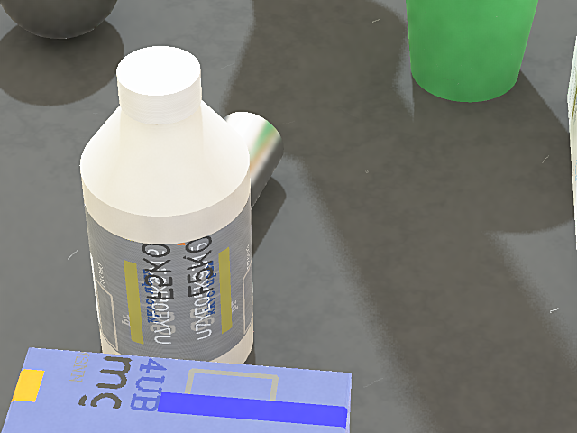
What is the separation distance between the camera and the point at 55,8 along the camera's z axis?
75.7 centimetres

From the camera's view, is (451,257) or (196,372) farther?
(451,257)

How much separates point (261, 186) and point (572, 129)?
157 mm

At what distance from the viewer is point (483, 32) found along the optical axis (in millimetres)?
721

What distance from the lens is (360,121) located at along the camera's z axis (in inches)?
29.27

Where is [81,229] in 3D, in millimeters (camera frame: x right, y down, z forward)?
(-94, 6, 684)

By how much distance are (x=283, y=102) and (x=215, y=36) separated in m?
0.068

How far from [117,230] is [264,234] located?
0.442ft

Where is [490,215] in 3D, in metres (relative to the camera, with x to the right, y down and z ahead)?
(0.092, -0.001, 0.691)

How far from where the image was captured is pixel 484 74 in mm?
742

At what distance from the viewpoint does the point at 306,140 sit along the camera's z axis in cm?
73.2

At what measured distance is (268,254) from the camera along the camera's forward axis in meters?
0.671

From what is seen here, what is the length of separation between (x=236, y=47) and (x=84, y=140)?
0.347 feet

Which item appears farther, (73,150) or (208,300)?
(73,150)

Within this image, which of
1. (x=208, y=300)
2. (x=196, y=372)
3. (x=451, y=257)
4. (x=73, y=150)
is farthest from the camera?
(x=73, y=150)

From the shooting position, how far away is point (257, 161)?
67.8cm

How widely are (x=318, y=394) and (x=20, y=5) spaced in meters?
0.479

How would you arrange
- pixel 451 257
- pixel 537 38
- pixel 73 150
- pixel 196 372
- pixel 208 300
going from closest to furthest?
pixel 196 372 → pixel 208 300 → pixel 451 257 → pixel 73 150 → pixel 537 38

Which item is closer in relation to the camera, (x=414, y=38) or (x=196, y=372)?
(x=196, y=372)

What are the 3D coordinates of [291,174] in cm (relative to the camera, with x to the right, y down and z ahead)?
(0.1, -2.0, 71.3)

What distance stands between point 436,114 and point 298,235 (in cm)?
11.3

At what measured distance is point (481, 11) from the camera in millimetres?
711

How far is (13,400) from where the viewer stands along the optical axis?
324 mm
